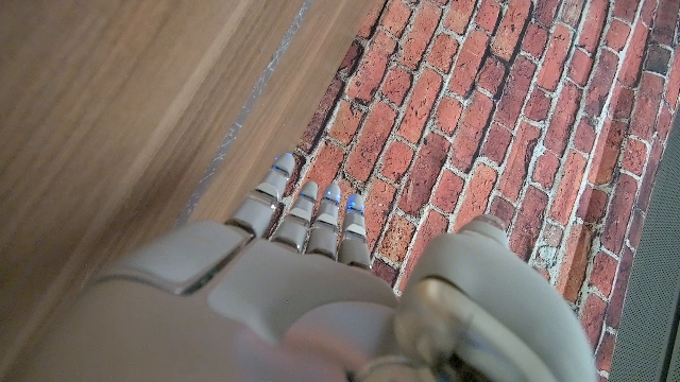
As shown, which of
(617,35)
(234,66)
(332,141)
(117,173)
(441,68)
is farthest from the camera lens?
(617,35)

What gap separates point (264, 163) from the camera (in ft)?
1.223

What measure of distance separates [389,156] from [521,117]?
35.4 cm

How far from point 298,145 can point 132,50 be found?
1.304 feet

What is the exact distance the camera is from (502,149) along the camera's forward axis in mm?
571

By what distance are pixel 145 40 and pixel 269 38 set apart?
128 millimetres

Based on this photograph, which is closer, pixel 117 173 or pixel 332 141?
pixel 117 173

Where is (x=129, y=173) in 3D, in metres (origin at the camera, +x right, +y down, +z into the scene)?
(-0.136, -0.015, 0.149)

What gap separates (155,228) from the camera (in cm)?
20.0

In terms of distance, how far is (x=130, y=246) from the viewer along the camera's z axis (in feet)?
0.590

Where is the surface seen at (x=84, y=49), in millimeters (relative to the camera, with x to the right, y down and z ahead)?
(-110, -59, 100)

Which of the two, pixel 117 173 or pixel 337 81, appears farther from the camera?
pixel 337 81

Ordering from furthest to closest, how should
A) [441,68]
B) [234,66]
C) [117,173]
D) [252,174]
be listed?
[441,68]
[252,174]
[234,66]
[117,173]

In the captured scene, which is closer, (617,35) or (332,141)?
(332,141)

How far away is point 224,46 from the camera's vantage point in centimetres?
17.6

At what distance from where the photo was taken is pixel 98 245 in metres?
0.153

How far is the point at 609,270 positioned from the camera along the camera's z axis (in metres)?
0.551

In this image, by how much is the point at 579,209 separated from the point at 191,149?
2.642 ft

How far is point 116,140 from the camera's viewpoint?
5.20 inches

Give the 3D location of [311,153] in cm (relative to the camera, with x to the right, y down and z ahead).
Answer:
(-7.1, -9.3, 51.8)

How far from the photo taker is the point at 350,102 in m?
0.543

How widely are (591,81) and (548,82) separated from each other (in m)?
0.126

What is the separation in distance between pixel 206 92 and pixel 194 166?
0.063m
